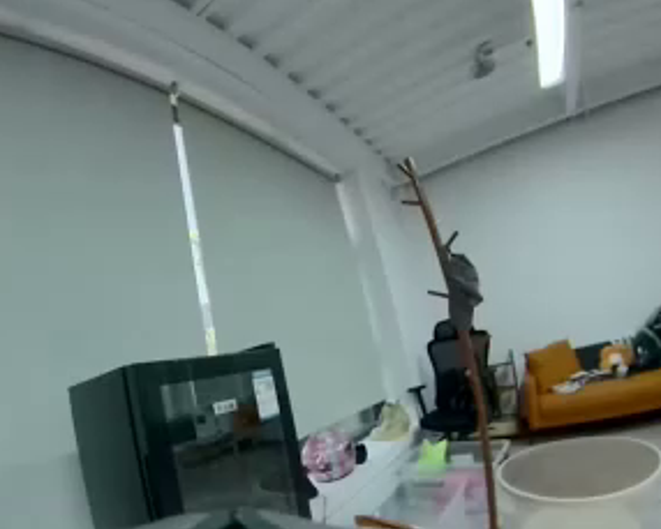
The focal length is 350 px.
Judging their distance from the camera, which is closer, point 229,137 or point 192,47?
point 192,47

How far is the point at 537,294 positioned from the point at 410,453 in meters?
1.985

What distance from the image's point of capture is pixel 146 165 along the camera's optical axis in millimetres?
1417

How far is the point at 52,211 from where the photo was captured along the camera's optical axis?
967mm

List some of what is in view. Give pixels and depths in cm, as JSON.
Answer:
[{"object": "fridge", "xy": [190, 435], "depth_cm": 51.8}]

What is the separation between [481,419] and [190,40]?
7.255 feet

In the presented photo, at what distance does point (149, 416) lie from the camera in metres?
0.468

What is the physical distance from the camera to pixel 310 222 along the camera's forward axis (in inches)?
100.20

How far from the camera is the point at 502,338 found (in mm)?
3247

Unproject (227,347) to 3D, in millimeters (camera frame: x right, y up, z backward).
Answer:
(-449, -366, -1465)

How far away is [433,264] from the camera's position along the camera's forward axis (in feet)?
12.080

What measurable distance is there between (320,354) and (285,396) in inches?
53.07

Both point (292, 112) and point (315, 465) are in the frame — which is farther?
point (292, 112)

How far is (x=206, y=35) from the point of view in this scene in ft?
5.742

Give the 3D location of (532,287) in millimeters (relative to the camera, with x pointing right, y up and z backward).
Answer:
(1908, -158, -3241)

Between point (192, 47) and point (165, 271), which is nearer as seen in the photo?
point (165, 271)

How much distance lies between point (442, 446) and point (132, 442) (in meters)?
2.202

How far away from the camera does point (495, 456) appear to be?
80.49 inches
